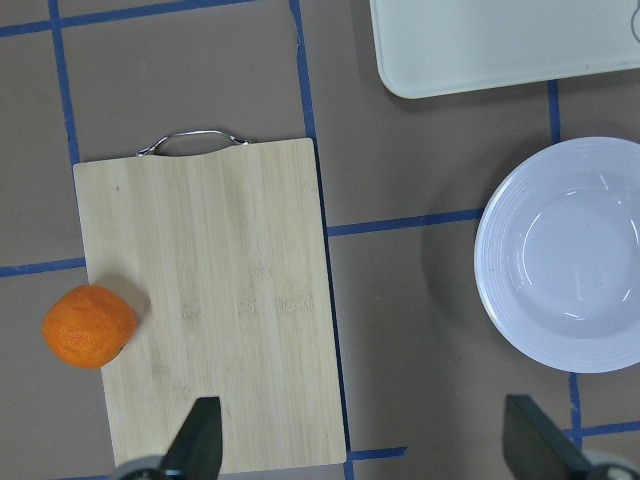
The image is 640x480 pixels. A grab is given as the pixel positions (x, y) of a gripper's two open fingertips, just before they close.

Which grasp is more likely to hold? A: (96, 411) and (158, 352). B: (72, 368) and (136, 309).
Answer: B

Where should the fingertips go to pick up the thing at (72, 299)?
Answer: [[69, 284], [114, 367]]

